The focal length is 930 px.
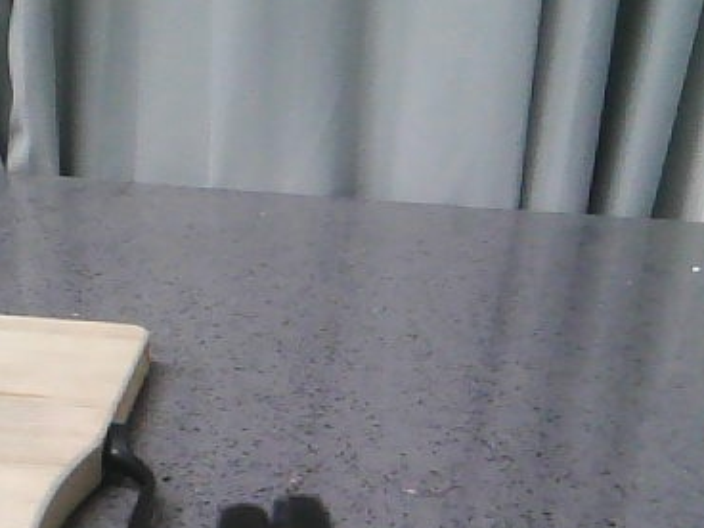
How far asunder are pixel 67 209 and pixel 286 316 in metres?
0.225

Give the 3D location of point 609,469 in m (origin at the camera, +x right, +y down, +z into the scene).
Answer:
(0.093, 0.075, 0.345)

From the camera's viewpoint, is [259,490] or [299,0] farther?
[299,0]

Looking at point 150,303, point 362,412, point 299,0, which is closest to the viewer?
point 362,412

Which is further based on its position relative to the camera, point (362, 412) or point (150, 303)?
point (150, 303)

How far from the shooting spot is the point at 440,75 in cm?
68.8

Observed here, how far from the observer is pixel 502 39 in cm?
67.2

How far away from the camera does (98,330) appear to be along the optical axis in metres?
0.380

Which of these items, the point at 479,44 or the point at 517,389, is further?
the point at 479,44

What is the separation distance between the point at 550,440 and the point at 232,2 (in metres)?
0.421

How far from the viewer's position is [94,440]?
0.960 feet

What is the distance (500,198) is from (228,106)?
0.692 ft

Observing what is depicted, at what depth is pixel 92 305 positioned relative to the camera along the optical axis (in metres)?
0.455

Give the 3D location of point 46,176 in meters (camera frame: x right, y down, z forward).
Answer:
(-0.226, -0.065, 0.685)

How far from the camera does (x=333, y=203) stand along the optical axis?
0.681m

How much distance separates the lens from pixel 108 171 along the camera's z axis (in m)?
0.717

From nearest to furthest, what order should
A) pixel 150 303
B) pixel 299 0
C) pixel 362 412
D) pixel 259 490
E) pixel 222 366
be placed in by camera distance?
pixel 259 490, pixel 362 412, pixel 222 366, pixel 150 303, pixel 299 0

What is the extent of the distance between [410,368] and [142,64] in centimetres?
38.7

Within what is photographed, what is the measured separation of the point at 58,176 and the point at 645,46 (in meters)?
0.431

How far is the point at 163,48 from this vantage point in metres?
0.691

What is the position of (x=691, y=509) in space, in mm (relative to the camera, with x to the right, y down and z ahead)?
(114, 83, 324)

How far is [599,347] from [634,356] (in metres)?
0.017

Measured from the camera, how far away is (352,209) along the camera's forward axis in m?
0.674
